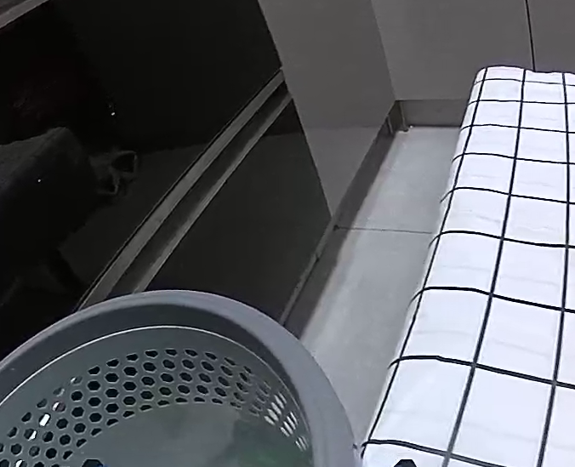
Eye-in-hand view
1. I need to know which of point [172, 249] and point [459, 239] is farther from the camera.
point [172, 249]
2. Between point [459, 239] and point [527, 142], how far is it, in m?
0.127 m
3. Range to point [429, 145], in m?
1.226 m
